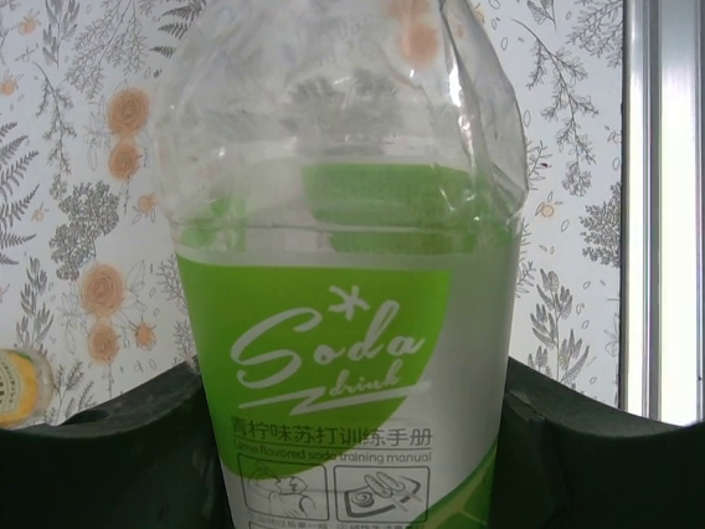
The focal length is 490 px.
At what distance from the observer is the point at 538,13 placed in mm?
331

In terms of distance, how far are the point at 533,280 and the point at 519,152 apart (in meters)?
0.086

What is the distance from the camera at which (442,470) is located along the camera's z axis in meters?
0.079

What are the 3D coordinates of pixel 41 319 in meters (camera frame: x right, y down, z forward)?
(-0.257, 0.046, 0.398)

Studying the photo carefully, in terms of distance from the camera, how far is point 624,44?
1.039 ft

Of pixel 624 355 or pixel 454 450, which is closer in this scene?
pixel 454 450

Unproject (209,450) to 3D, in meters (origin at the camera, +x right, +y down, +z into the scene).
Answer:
(-0.026, 0.033, 0.087)

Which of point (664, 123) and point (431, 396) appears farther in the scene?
point (664, 123)

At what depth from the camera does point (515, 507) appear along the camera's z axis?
0.266 ft

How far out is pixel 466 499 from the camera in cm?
8.4

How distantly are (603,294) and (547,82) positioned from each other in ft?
0.477

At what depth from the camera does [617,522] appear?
2.16 inches

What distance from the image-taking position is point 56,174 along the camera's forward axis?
40.9 cm

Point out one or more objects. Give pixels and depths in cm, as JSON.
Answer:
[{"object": "green soda bottle", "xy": [346, 340], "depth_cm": 6.9}]

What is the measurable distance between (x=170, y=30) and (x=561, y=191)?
1.084ft

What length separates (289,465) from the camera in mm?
79

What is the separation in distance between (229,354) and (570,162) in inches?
11.94

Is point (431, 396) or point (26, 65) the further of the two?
point (26, 65)
